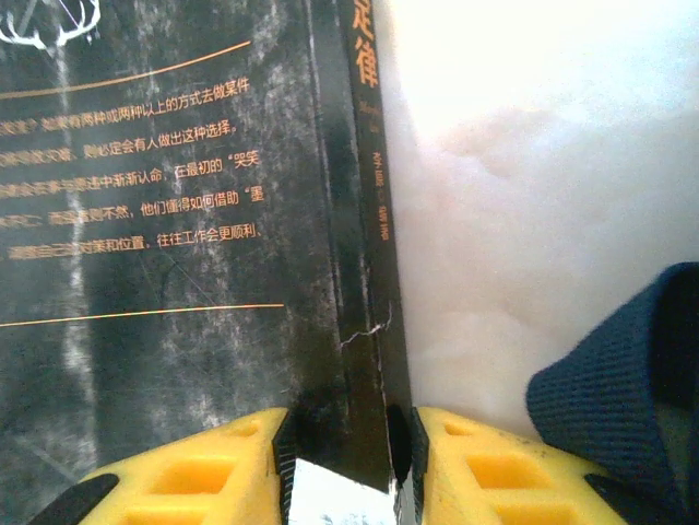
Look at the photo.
From where this photo was taken, how far away is the surface at (212, 93), in centimetres? Number only.
9

I need to know if the surface at (394, 207) is closer than 5 cm to the camera.
no

What is the direct line distance between the surface at (569, 60) and the surface at (549, 349), in centimetres? Number only.
5

